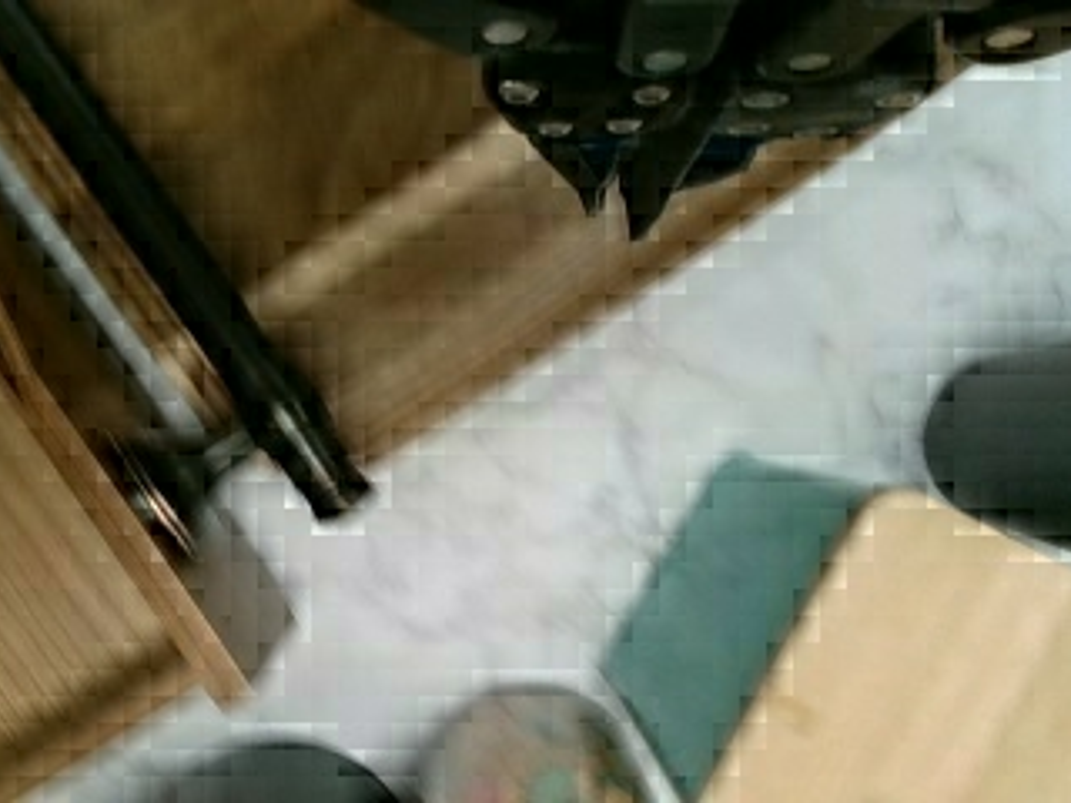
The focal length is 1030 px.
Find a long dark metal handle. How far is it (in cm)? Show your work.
Location: (282, 413)
Endpoints: (144, 264), (192, 228)
Size in the image = √((192 − 144)² + (264 − 228)²) = 60 px
Physical size ≈ 2.0 cm
Distance = focal length × physical size / size in the image = 1030 × 2.0 / 60 = 34.3 cm
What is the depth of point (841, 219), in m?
0.412
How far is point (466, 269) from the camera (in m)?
0.414
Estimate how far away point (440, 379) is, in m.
0.415
